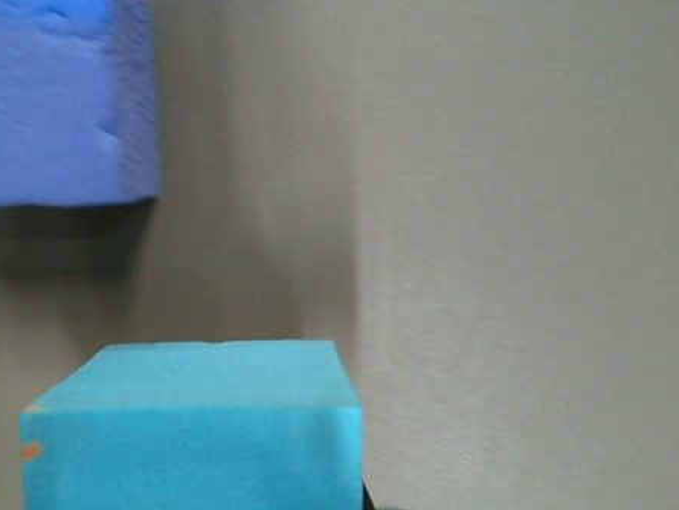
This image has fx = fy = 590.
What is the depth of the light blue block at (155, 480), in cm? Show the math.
Physical size ≈ 5.6 cm
Edge pixels: (25, 480), (362, 480)
Size in pixels = 362 - 25 = 337 px
Depth = focal length · physical size / size in pixels = 590 · 5.6 / 337 = 9.8 cm
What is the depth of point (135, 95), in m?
0.15
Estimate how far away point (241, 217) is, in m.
0.18
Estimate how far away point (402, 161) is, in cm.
18.1
